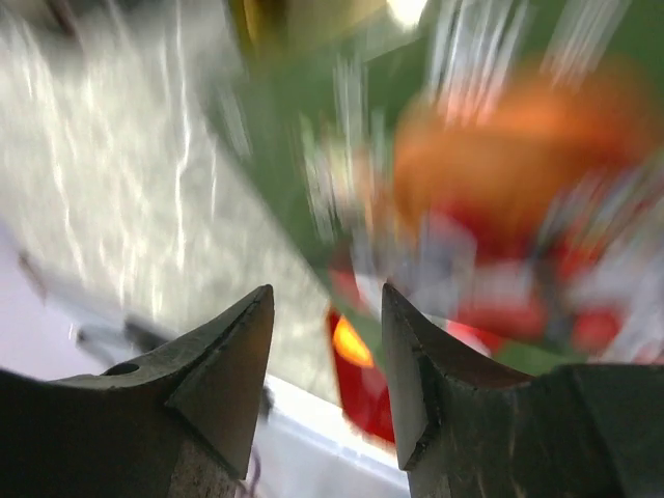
Camera distance of the spot at pixel [164, 311]?
Options: 16.7 in | 35.4 in | 7.9 in
-> 16.7 in
Is the spot at pixel [357, 389] nearer to the camera than the spot at pixel [215, 323], or the other way round?
Options: the spot at pixel [215, 323] | the spot at pixel [357, 389]
-> the spot at pixel [215, 323]
Work out how far the spot at pixel [164, 311] is from the spot at pixel [127, 332].
Options: 2.0 in | 8.1 in | 4.0 in
-> 4.0 in
Estimate the distance between the camera and the spot at pixel [372, 410].
Options: 4.9 in | 7.9 in | 12.7 in
-> 12.7 in
The spot at pixel [127, 332] vs the spot at pixel [203, 250], which is nearer the lens?
Options: the spot at pixel [127, 332] | the spot at pixel [203, 250]
-> the spot at pixel [203, 250]
From this vantage point, how far off is the spot at pixel [51, 231]?
Options: 17.1 in | 26.9 in | 42.4 in | 66.7 in
-> 17.1 in
